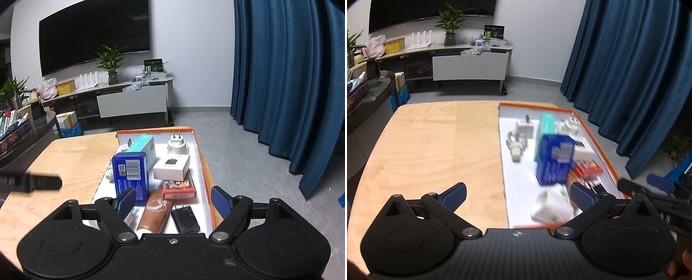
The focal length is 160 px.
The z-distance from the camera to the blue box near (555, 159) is 0.294 meters.
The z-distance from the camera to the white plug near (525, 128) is 0.380 meters.
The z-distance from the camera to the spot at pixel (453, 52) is 1.042 meters.
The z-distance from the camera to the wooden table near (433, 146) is 0.319 meters.
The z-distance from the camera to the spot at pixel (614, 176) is 0.308 meters.
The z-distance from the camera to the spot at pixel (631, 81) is 0.859 meters.
